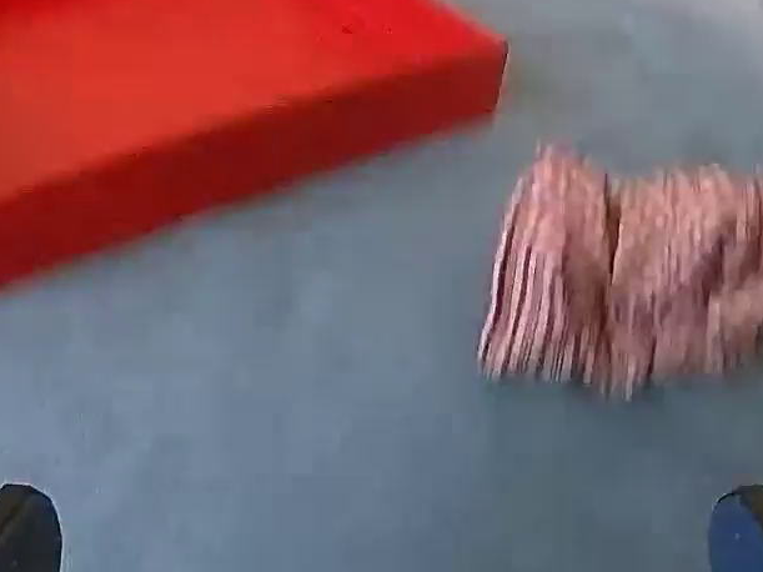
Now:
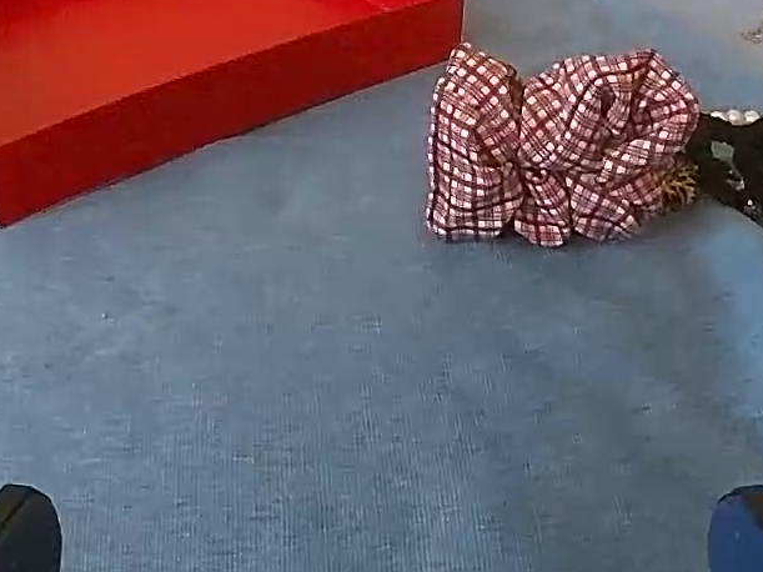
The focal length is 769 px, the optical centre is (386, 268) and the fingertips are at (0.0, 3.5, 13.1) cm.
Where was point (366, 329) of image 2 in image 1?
[408, 489]
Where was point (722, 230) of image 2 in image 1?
out of view
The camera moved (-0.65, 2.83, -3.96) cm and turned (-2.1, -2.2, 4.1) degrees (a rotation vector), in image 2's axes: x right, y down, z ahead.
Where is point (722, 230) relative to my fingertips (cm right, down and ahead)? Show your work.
Match in image 1: out of view, so can't triangulate
Depth by eye ≈ 27.1 cm
Right of the camera ≈ 12.7 cm
Down from the camera ≈ -1.5 cm
Offset = (right, down, depth) - fingertips = (12.7, -1.5, 27.1) - (0.0, 3.5, 13.1) = (12.7, -5.0, 14.0) cm
If I closed now, would that point be between the fingertips? no
